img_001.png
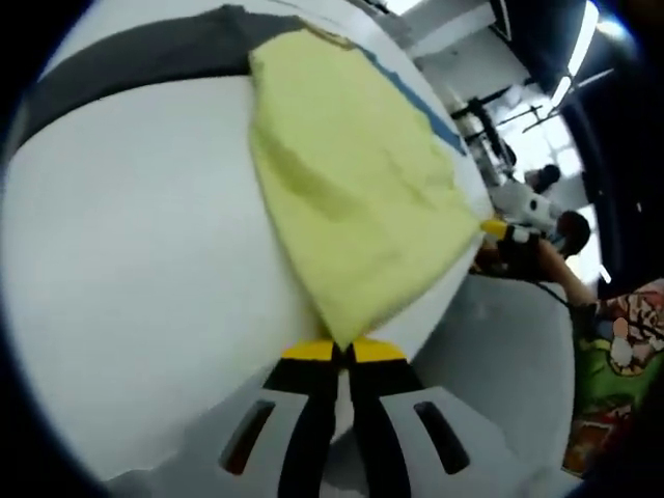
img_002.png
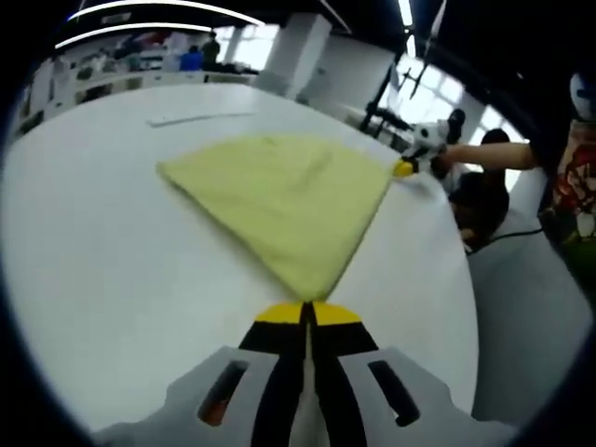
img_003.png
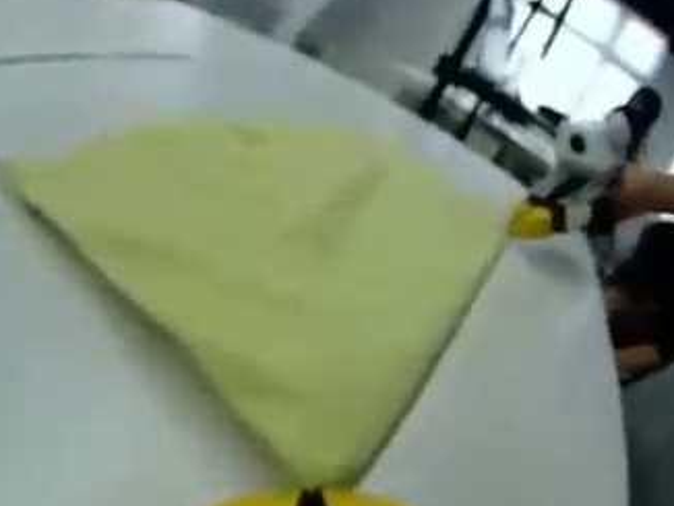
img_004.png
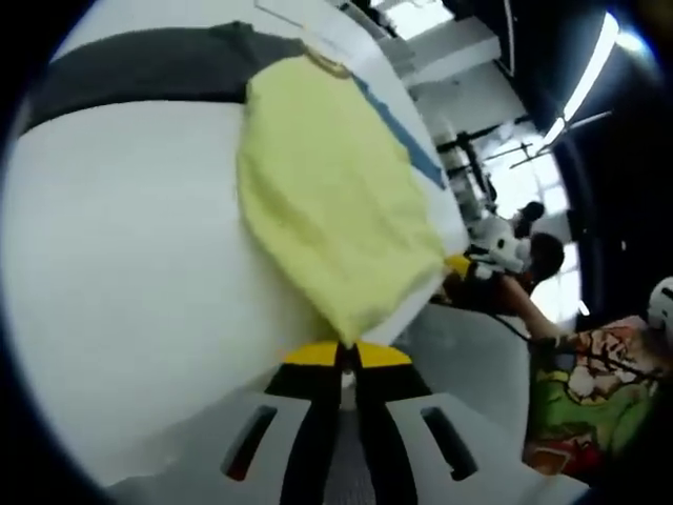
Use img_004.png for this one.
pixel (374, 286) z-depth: 21.3 cm
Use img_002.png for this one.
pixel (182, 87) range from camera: 58.8 cm
